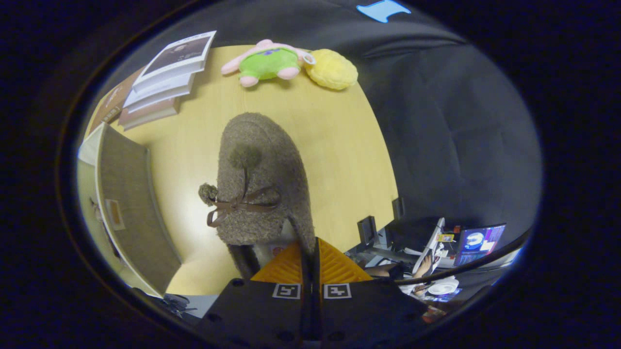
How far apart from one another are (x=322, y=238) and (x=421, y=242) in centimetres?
120.3

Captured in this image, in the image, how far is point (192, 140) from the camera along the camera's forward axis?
0.237 metres

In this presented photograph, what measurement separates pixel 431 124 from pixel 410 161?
12.01 inches

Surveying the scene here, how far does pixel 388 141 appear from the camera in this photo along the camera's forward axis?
0.898m

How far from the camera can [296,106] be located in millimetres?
359

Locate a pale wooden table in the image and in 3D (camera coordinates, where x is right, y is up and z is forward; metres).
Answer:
[339,160], at (0.061, 0.060, 0.397)

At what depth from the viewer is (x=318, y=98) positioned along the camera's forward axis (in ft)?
1.289

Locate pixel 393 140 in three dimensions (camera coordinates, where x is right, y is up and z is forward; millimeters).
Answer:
(479, 281, 867)

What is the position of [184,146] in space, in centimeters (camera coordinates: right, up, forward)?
(-25.8, 7.8, 22.7)

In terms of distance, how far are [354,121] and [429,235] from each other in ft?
3.793

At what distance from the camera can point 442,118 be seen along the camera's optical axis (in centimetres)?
55.2

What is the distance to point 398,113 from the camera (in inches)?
29.18

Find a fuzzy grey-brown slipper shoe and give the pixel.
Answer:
(260,179)

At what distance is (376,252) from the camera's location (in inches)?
52.90

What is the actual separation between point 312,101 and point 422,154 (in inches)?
28.60

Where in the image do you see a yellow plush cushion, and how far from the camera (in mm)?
(332, 70), 322 mm

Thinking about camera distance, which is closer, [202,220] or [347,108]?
[202,220]

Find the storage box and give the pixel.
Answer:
[128, 203]

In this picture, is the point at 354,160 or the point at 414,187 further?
the point at 414,187

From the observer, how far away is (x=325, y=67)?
12.49 inches

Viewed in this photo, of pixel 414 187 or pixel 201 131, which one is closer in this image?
pixel 201 131
